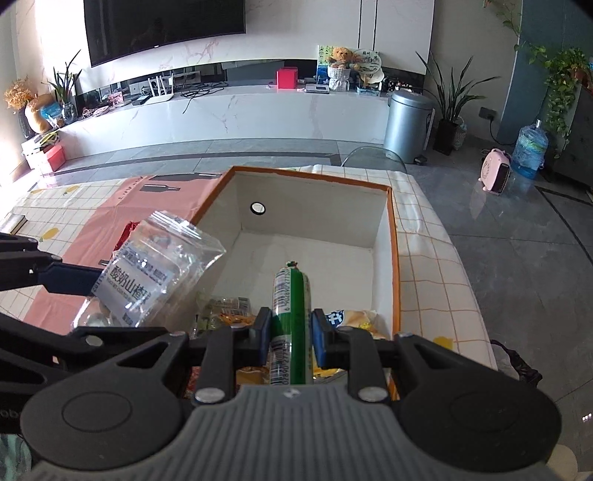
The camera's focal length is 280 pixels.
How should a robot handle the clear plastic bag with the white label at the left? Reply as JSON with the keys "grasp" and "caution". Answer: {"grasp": "pinch the flat top edge of the bag", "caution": "move it slowly and avoid squeezing the contents or tearing the thin plastic"}
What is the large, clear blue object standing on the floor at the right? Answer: It is a large plastic water bottle, the kind used with a water dispenser.
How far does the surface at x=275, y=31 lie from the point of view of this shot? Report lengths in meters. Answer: Approximately 1.34 meters.
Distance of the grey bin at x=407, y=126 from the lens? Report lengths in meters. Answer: Approximately 1.33 meters.
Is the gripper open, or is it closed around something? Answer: It is closed around a green, tube-shaped packet.
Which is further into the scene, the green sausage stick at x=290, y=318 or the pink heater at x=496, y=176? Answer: The pink heater.
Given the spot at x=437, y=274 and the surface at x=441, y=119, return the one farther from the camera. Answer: The surface at x=441, y=119.
